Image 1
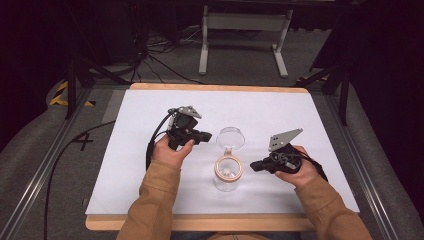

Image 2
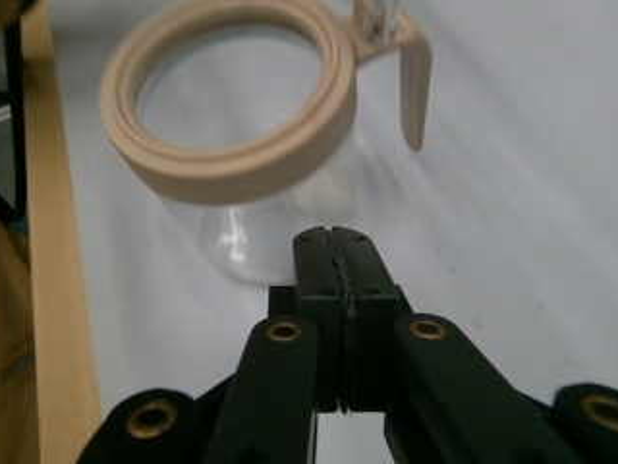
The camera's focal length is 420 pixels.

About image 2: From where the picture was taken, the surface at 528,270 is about 18 cm away.
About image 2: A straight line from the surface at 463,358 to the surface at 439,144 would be 17 cm long.
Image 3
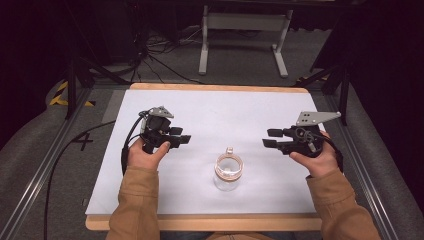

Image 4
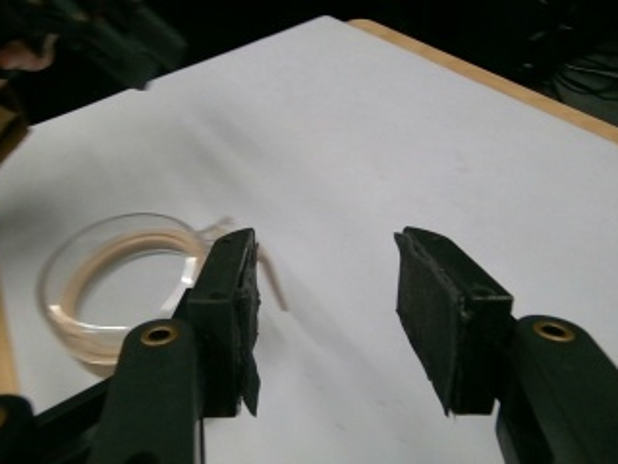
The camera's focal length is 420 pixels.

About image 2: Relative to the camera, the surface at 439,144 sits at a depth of 21 cm.
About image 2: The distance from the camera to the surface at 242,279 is 19 cm.
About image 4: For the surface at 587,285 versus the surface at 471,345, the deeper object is the surface at 587,285.
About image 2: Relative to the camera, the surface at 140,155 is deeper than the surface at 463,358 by 5 cm.
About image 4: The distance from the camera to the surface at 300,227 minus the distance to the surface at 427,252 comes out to 25 cm.
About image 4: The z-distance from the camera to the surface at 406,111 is 44 cm.
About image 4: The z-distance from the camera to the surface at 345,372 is 26 cm.
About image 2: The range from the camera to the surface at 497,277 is 18 cm.
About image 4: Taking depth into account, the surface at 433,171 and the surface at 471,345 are 32 cm apart.
